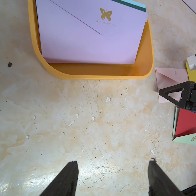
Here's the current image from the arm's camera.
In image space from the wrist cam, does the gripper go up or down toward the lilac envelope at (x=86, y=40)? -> up
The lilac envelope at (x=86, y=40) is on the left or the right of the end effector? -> left
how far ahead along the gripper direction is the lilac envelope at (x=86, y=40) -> 0.186 metres
